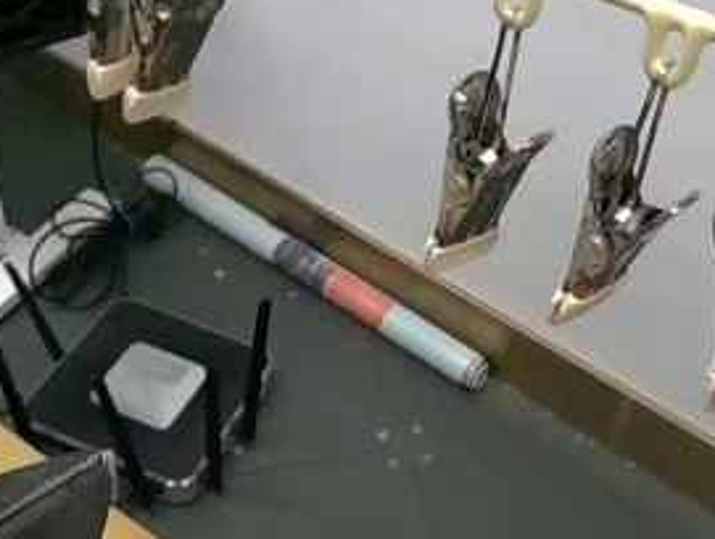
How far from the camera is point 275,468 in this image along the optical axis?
1142mm

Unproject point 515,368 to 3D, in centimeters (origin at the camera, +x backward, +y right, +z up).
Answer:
(-124.9, 19.5, -12.1)

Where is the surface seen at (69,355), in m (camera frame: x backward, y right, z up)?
(-1.183, -0.327, -0.099)

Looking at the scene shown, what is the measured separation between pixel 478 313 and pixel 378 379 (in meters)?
0.146

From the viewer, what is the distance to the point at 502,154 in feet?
0.772

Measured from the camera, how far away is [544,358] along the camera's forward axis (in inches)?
47.65

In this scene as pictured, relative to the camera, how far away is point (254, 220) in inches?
54.11

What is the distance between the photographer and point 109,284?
1.325 metres

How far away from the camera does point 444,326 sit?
128.1 cm

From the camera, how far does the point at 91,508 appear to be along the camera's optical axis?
0.097 meters

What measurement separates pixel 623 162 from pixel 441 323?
1.070 meters

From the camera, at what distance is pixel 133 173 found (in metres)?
1.504

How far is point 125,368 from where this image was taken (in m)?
1.157

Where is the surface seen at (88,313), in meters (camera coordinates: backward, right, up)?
(-1.285, -0.332, -0.055)
